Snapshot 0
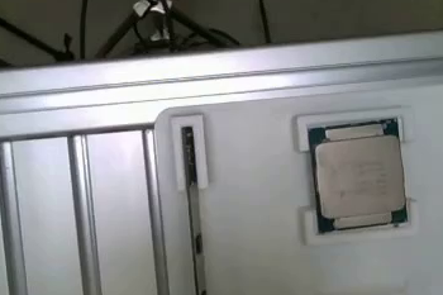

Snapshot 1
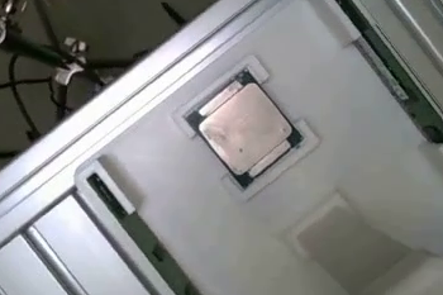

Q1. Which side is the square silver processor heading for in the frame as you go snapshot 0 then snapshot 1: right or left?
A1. left

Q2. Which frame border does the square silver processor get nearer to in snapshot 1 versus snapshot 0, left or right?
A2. left

